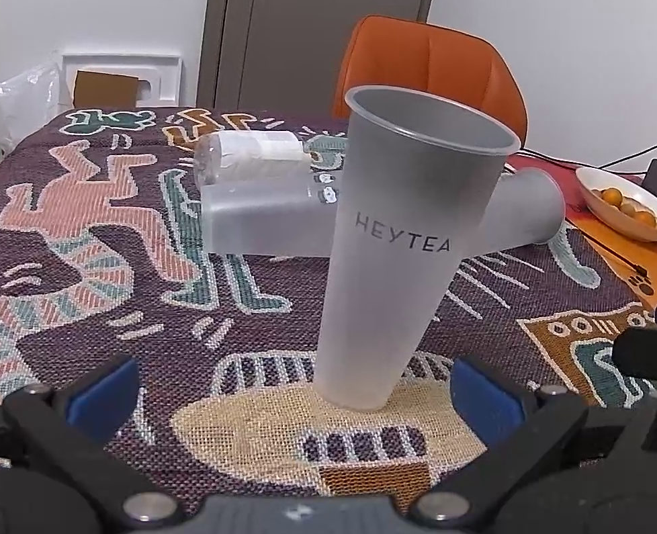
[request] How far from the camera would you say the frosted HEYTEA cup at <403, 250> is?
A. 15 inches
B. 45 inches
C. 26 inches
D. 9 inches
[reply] D
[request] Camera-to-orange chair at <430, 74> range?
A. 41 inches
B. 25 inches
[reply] A
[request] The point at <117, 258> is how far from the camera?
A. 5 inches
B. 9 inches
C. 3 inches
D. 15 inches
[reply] D
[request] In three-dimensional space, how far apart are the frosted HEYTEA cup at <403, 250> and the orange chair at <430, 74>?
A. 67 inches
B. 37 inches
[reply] B
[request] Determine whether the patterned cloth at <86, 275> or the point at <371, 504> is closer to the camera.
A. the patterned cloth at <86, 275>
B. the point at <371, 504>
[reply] B
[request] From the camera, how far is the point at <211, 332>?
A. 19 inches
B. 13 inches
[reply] B
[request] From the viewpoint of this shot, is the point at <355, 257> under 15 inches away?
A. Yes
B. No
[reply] A
